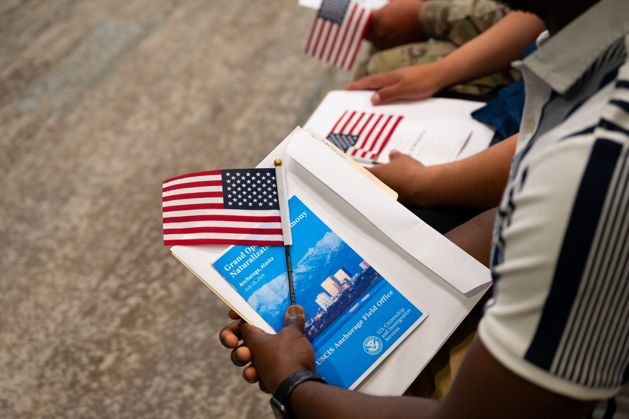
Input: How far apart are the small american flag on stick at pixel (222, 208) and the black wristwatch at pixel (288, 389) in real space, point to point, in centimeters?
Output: 23.5 centimeters
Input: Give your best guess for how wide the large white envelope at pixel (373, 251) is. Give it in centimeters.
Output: 27.4 centimeters
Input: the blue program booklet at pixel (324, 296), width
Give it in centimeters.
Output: 13.1 centimeters
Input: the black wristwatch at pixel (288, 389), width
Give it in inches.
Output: 1.5 inches
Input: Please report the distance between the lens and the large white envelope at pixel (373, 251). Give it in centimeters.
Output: 66.5 centimeters
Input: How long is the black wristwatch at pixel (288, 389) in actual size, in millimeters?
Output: 60 millimeters
